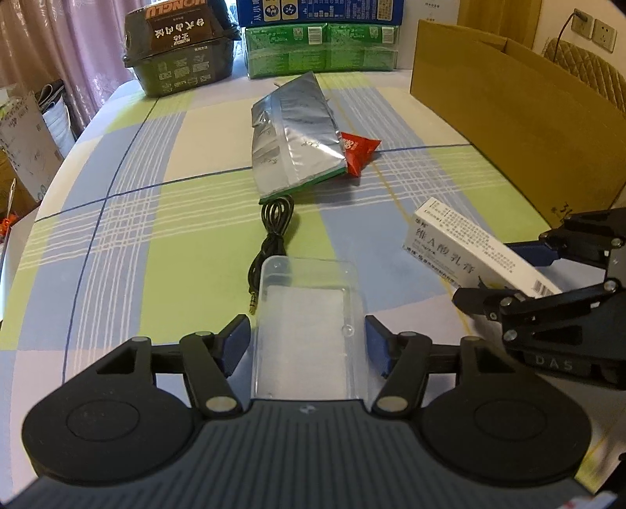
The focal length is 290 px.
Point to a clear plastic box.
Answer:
(309, 329)

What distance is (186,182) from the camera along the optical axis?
10.50 inches

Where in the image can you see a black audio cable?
[274,231]

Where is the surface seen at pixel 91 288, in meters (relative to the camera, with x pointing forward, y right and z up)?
(0.193, -0.179, -0.031)

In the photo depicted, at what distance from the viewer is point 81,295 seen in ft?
0.616

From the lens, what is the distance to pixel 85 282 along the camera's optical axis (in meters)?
0.196

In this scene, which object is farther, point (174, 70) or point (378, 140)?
point (174, 70)

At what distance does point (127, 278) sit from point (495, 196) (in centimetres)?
34.9

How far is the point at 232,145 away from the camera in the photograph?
0.993 feet

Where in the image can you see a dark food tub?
[180, 59]

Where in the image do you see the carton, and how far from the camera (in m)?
(462, 251), 0.171 m

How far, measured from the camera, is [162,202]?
251 mm

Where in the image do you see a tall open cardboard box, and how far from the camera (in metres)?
(520, 118), 0.217 metres

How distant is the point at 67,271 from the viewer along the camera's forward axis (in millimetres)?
202

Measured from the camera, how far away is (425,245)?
0.196m

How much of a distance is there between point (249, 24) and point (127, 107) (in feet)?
0.840

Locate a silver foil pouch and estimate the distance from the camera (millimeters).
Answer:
(294,141), 237 millimeters

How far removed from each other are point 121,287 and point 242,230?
10.9 centimetres

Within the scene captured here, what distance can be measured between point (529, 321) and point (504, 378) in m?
0.084

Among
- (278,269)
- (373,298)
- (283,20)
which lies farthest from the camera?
(283,20)

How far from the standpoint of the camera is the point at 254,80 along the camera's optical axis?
0.429 m

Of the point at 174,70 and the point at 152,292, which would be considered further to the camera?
the point at 174,70

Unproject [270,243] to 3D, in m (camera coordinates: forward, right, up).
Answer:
(0.203, -0.026, 0.005)
